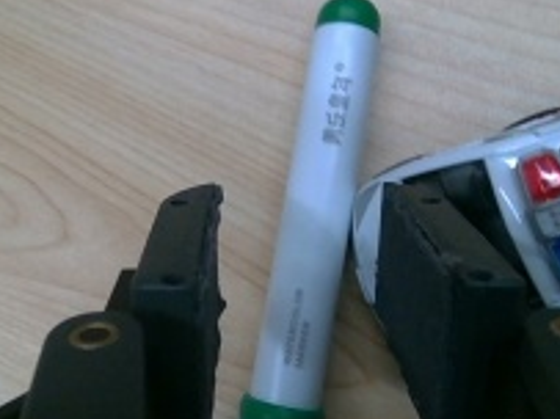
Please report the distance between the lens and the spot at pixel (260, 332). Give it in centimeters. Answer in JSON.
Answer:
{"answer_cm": 13.3}
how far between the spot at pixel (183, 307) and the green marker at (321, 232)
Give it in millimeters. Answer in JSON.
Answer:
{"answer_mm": 54}
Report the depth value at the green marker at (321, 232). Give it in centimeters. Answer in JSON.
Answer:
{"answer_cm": 12.3}
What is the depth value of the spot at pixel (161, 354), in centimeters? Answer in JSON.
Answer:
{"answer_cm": 7.4}
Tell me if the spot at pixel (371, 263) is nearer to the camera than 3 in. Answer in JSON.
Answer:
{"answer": false}
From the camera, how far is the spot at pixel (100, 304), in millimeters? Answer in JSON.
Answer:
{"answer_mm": 135}
